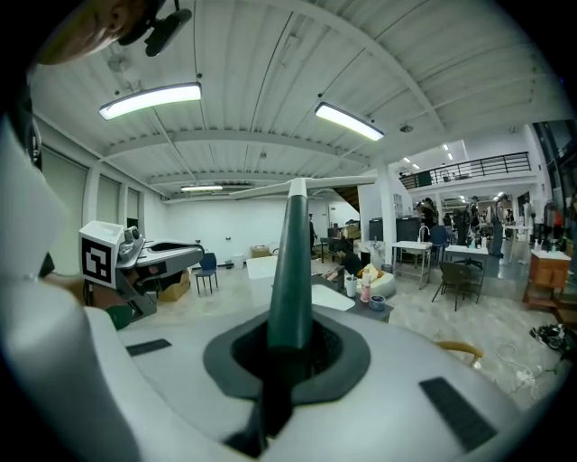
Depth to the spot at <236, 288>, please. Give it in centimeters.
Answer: 295.7 centimeters
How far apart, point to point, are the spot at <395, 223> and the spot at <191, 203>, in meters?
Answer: 6.423 meters
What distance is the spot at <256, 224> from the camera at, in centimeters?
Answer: 522.7 centimeters
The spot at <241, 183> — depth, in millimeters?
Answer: 4442 millimeters
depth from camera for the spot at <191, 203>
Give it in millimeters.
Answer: 4381 millimeters
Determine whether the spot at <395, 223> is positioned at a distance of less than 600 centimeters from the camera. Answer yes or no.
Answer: Yes
